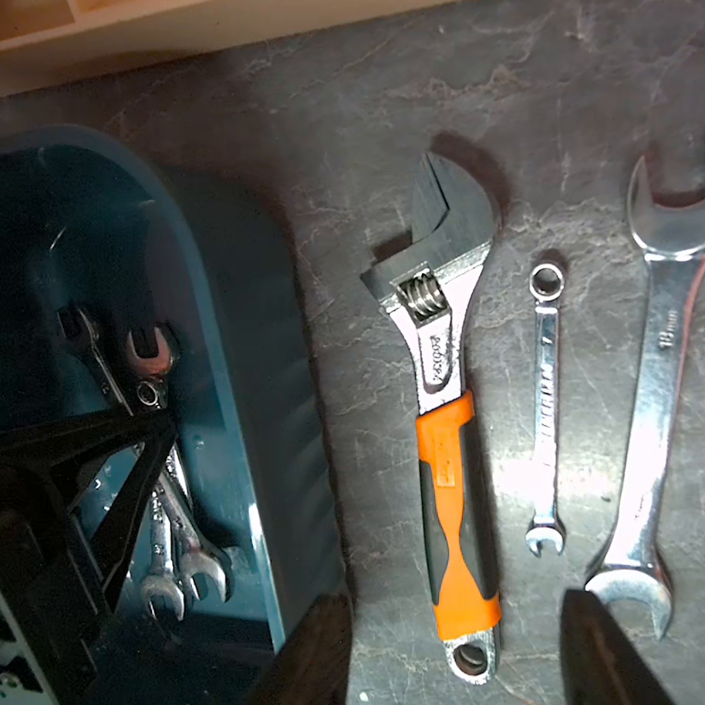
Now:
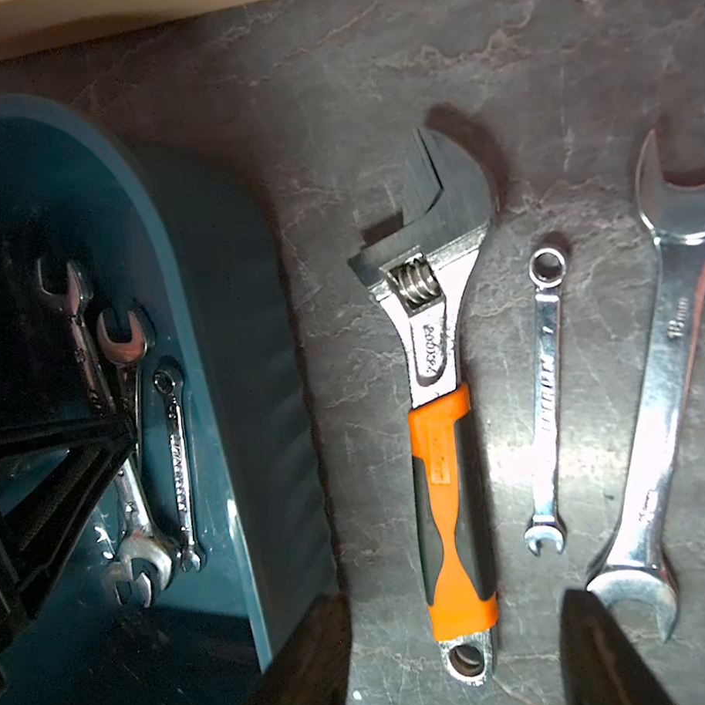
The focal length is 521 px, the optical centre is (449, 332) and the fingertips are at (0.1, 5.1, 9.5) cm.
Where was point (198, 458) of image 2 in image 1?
[216, 466]
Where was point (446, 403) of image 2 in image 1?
[452, 409]
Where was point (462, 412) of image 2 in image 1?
[466, 418]
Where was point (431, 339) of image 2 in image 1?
[437, 349]
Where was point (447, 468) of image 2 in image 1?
[452, 472]
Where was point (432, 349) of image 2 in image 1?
[438, 359]
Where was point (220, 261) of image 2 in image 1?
[244, 274]
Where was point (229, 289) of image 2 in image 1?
[252, 301]
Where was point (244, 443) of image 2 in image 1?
[263, 448]
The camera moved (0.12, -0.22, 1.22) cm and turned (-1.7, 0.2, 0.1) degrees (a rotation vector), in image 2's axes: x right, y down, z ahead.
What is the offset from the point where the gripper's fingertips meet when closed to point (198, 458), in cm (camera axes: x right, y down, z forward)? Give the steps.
Same point in image 1: (216, 466)
Lens distortion: small, but non-square pixels can throw off triangulation
Depth ≈ 24.1 cm
Right of the camera ≈ -11.6 cm
Down from the camera ≈ 5.5 cm
From the fingertips = (right, down, depth) - fingertips = (-11.6, 5.5, 24.1) - (0.1, 5.1, 9.5) = (-11.7, 0.4, 14.6) cm
Between the fingers? no
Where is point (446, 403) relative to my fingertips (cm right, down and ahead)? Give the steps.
Same point in image 1: (452, 409)
Lens distortion: small
Corrected for the turn = (452, 409) rotated by (1.7, -0.2, -0.1) degrees = (450, 393)
Disparity in y = 393 - 403 = -10 px
Pixels from centre = 393 - 332 = 61 px
Depth = (focal length * move down - pixels from centre * move ahead) / disparity = (521 * (-0.22) - 61 * 1.22) / (-10) = (-114.62 - 74.42) / (-10) = -189.04 / (-10) = 18.9 cm
Right of the camera ≈ -0.1 cm
Down from the camera ≈ 2.4 cm
From the fingertips = (right, down, depth) - fingertips = (-0.1, 2.4, 18.9) - (0.1, 5.1, 9.5) = (-0.2, -2.7, 9.4) cm
Between the fingers? no
